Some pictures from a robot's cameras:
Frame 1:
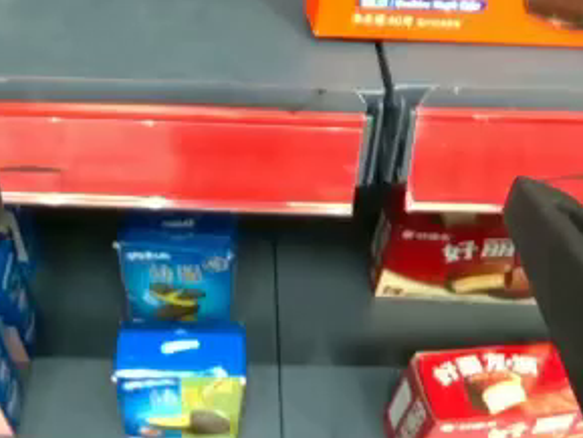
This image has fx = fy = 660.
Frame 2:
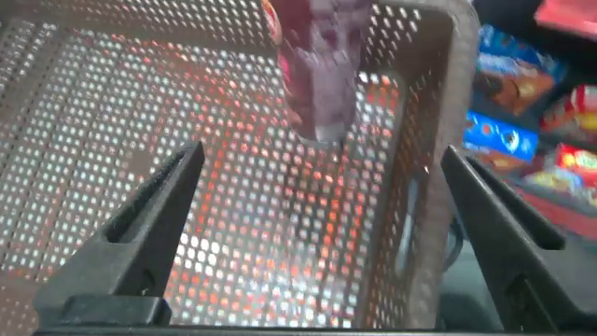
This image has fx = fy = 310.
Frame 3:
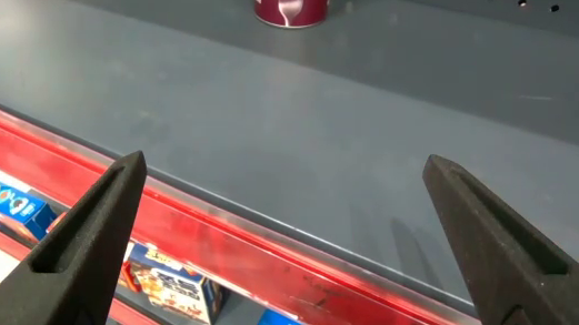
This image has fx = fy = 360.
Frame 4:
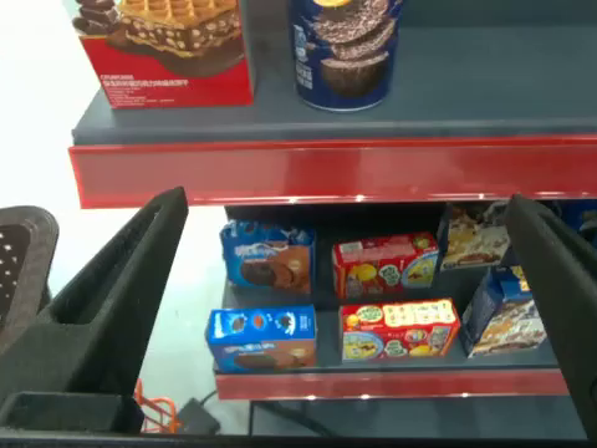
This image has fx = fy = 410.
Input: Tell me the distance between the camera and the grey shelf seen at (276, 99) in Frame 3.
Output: roughly 24.1 cm
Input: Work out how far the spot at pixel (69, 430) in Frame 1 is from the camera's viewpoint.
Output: roughly 55.2 cm
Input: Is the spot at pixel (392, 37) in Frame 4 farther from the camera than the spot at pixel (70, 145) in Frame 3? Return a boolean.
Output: true
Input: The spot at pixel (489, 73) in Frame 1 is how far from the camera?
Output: roughly 26.5 cm
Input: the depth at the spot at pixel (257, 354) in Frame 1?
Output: roughly 62.5 cm
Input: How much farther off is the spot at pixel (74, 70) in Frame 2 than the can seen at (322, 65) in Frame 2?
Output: roughly 18.9 cm
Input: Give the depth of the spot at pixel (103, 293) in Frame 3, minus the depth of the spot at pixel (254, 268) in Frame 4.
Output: -55.4 cm
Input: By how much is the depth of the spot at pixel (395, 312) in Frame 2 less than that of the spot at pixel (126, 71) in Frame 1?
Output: 4.3 cm
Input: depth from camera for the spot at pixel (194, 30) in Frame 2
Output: roughly 32.5 cm
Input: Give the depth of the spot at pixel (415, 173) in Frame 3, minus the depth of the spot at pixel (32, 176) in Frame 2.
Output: -12.1 cm
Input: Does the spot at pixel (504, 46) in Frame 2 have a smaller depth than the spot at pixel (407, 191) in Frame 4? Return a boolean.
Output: false
